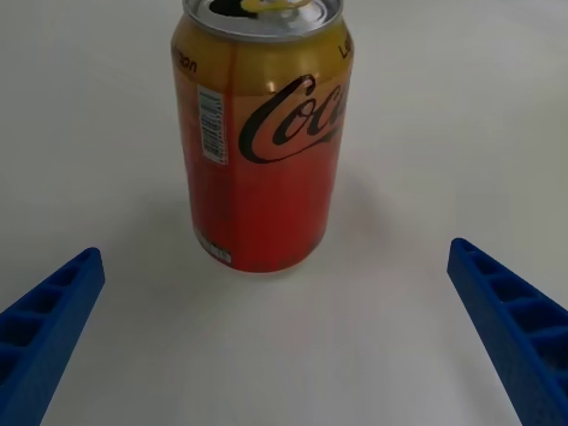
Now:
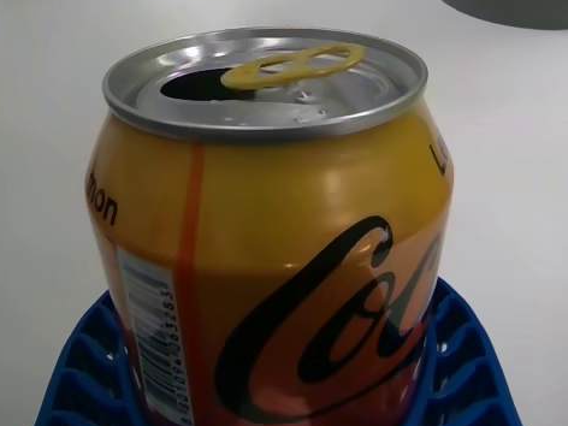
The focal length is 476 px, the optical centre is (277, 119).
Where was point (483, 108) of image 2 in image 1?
[416, 33]
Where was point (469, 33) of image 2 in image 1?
out of view
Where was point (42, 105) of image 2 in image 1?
[67, 14]
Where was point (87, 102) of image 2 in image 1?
[104, 14]
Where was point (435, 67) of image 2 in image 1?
[383, 4]
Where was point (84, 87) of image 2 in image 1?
[100, 3]
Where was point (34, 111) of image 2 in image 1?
[61, 17]
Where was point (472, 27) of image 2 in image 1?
out of view
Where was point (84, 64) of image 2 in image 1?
out of view
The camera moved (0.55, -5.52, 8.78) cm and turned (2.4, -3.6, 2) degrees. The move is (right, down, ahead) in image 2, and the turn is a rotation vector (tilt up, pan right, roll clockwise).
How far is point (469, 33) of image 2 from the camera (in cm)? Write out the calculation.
Match in image 1: out of view, so can't triangulate
Depth ≈ 40.4 cm
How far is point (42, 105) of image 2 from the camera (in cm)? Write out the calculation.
Match in image 1: (67, 14)
Lens distortion: small
Corrected for the turn = (67, 14) rotated by (-2.4, 3.6, -2) degrees = (100, 44)
Shift in y = 44 - 105 = -61 px
Pixels from centre = 44 - 119 = -75 px
Depth = (focal length × move down - pixels from centre × move ahead) / shift = (476 × (-5.52) - (-75) × 8.78) / (-61) = (-2627.52 - (-658.5)) / (-61) = -1969.02 / (-61) = 32.3 cm
